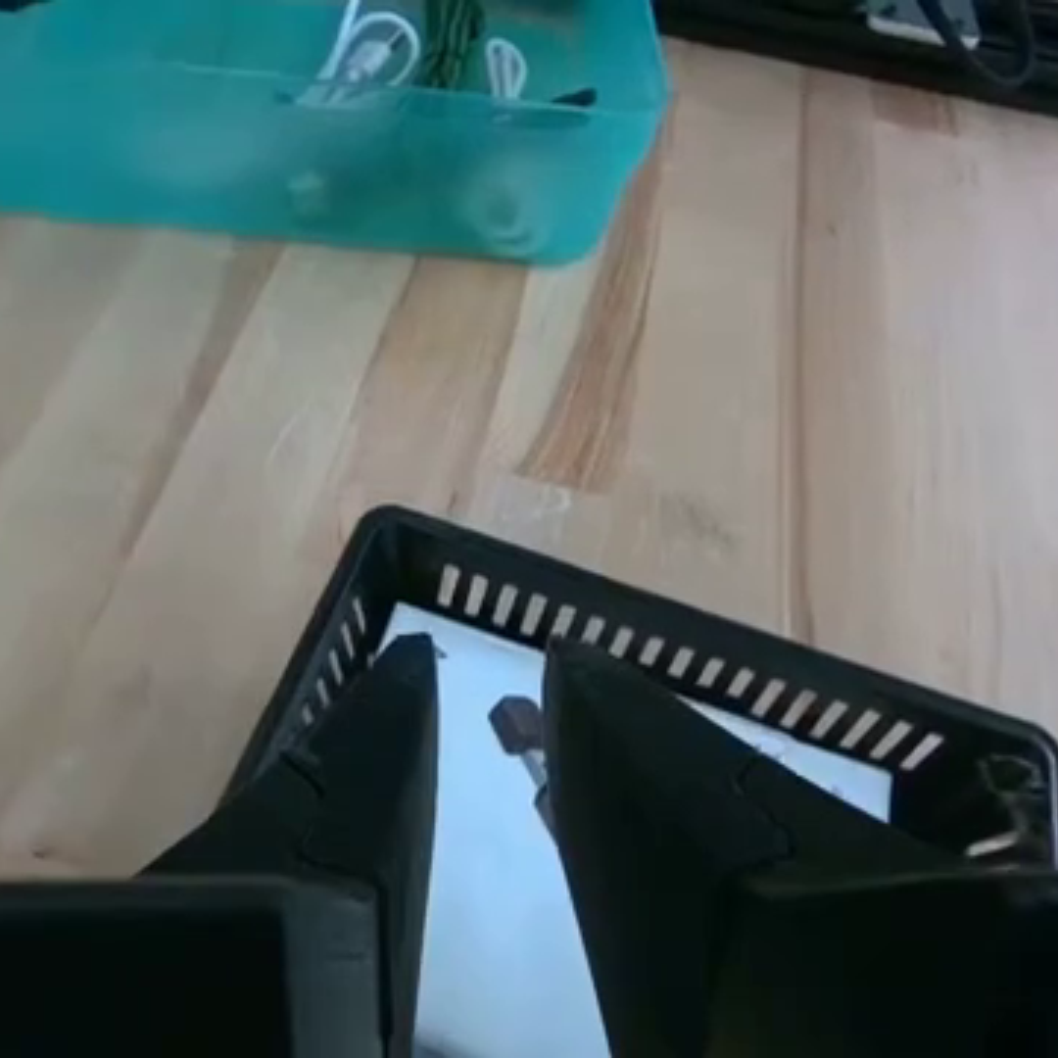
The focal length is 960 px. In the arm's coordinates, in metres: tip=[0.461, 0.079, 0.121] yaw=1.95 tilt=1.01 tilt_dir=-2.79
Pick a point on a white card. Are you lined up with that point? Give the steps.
White card: at (480, 880)
Where the gripper would land if lowered vertically: (450, 912)
Offset right in the image ≈ 0.006 m
Offset up in the image ≈ 0.006 m
Image right, in the arm's axes = (cos(yaw), sin(yaw)) = (cos(1.95), sin(1.95)) = (-0.370, 0.929)
Image up, in the arm's axes = (-sin(yaw), cos(yaw)) = (-0.929, -0.370)
Move = offset right · image right + offset up · image up = 0.006 · (-0.370, 0.929) + 0.006 · (-0.929, -0.370) = (-0.008, 0.003) m
Goal = tip + move = (0.461, 0.079) + (-0.008, 0.003) = (0.453, 0.082) m
Distance to move = √((-0.008)² + 0.003²) = 0.009 m
Lined up (within 0.02 m)? 0.009 < 0.02, so yes
